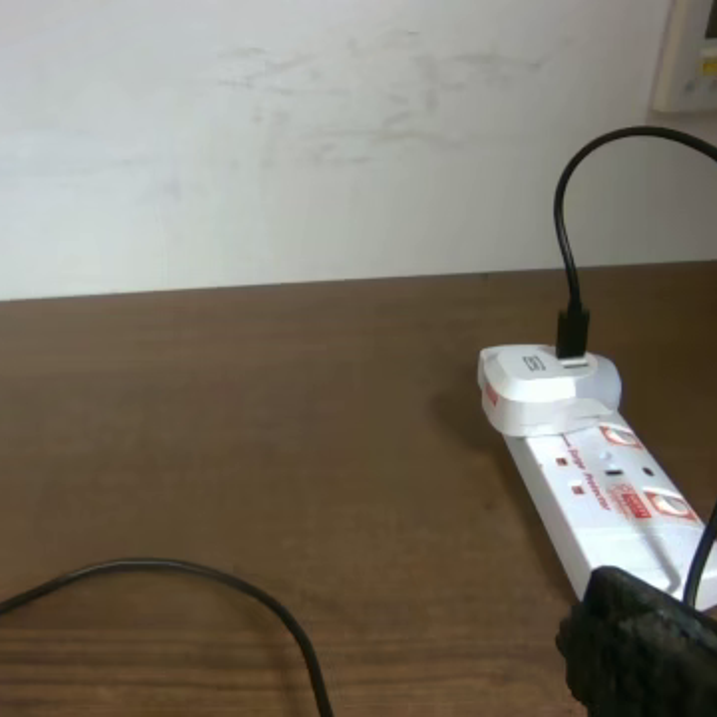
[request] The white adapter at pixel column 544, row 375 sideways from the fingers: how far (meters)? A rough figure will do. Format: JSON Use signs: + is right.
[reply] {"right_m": 0.14}
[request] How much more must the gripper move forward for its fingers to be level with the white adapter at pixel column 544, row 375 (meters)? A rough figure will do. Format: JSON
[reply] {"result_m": 0.24}
